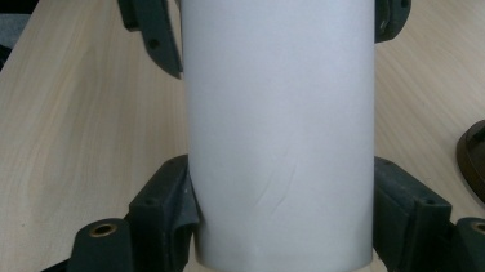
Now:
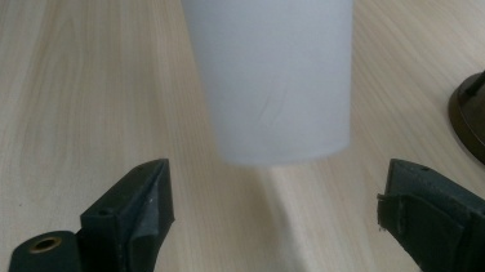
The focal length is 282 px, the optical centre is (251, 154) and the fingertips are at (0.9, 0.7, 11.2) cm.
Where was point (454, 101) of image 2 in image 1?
[462, 145]
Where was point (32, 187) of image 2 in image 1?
[37, 208]
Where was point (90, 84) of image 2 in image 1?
[105, 109]
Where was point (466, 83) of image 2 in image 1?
[474, 128]
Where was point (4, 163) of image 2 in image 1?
[13, 181]
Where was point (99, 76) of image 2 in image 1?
[115, 103]
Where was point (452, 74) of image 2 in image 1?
[459, 118]
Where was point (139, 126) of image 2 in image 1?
[149, 154]
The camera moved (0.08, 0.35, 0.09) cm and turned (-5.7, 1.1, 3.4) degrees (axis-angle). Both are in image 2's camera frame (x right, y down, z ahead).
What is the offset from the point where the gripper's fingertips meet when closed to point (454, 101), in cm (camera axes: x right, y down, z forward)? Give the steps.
Match in image 1: (462, 145)
Lens distortion: small
Corrected for the turn = (462, 145) rotated by (5.7, -1.1, -3.4) degrees = (454, 105)
Disparity in y = 105 - 101 = 4 px, too small to triangulate
Estimated depth ≈ 21.2 cm
Right of the camera ≈ 15.5 cm
Down from the camera ≈ -4.1 cm
From the fingertips = (right, down, depth) - fingertips = (15.5, -4.1, 21.2) - (0.9, 0.7, 11.2) = (14.6, -4.8, 10.0) cm
Would the fingertips close on that exact spot? no
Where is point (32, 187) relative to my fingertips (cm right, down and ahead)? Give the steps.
Match in image 1: (37, 208)
Lens distortion: small
Corrected for the turn = (37, 208) rotated by (5.7, -1.1, -3.4) degrees = (35, 193)
Disparity in y = 193 - 187 = 6 px, too small to triangulate
Estimated depth ≈ 16.2 cm
Right of the camera = (x - centre x) · depth / focal length = (32 - 251) · 16.2 / 282 = -12.6 cm
Down from the camera = (y - centre y) · depth / focal length = (187 - 154) · 16.2 / 282 = 1.9 cm
From the fingertips = (right, down, depth) - fingertips = (-12.6, 1.9, 16.2) - (0.9, 0.7, 11.2) = (-13.5, 1.2, 5.0) cm
Would the fingertips close on that exact spot? no
